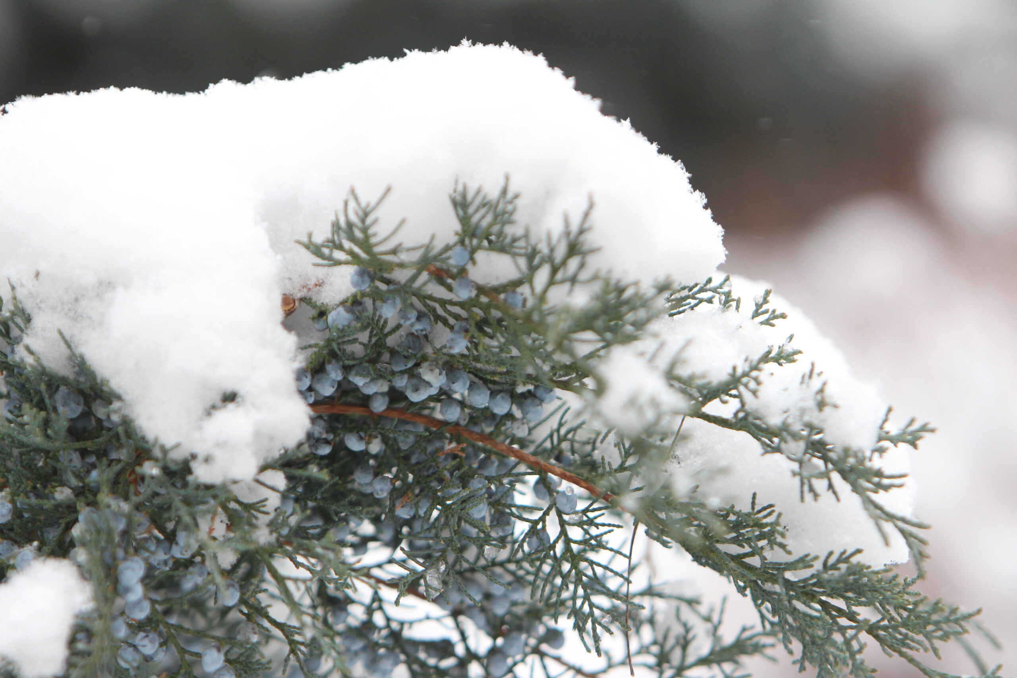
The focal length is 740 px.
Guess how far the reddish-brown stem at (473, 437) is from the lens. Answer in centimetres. 18.5 centimetres
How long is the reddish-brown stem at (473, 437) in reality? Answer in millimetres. 79 millimetres
